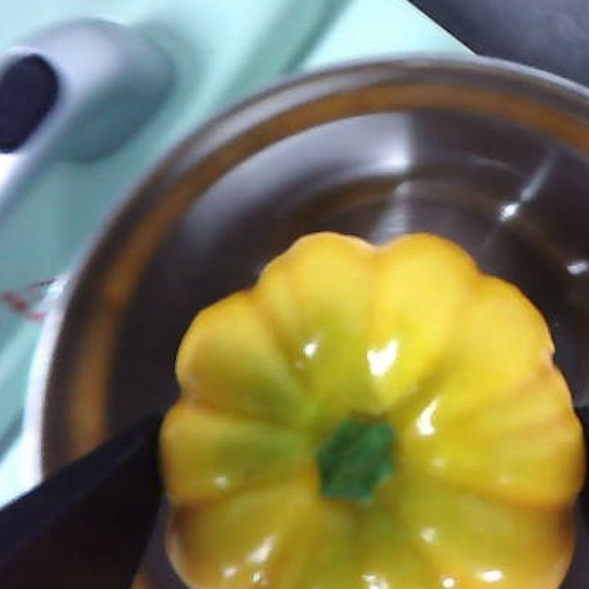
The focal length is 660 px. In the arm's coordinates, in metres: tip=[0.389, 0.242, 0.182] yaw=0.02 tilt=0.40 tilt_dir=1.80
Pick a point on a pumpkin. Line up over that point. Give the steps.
Pumpkin: at (373, 514)
Where the gripper would land: (372, 434)
Offset right in the picture ≈ 0.002 m
Offset up in the picture ≈ -0.004 m
Picture right, in the arm's axes = (cos(yaw), sin(yaw)) = (cos(0.02), sin(0.02)) = (1.000, 0.020)
Picture up, in the arm's axes = (-sin(yaw), cos(yaw)) = (-0.020, 1.000)
Move = offset right · picture right + offset up · picture up = 0.002 · (1.000, 0.020) + (-0.004) · (-0.020, 1.000) = (0.002, -0.004) m
Goal = tip + move = (0.389, 0.242) + (0.002, -0.004) = (0.391, 0.238) m
Distance to move = √(0.002² + (-0.004)²) = 0.004 m
Lined up before the move (within 0.02 m)? 0.004 < 0.02, so yes
